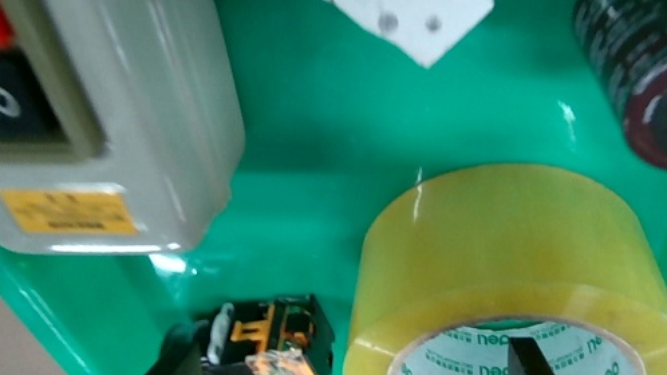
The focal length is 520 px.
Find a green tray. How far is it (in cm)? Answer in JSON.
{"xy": [348, 123], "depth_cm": 15.9}
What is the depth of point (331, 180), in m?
0.17
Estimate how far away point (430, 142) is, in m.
0.16
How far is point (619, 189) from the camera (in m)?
0.17
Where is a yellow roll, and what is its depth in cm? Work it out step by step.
Location: (485, 255)
Opposite edges: (349, 340), (662, 279)
Size in pixels = sqrt((662 - 349)^2 + (340 - 279)^2) = 319 px
True size: about 9.4 cm
Depth = focal length * true size / size in pixels = 520 * 9.4 / 319 = 15.3 cm
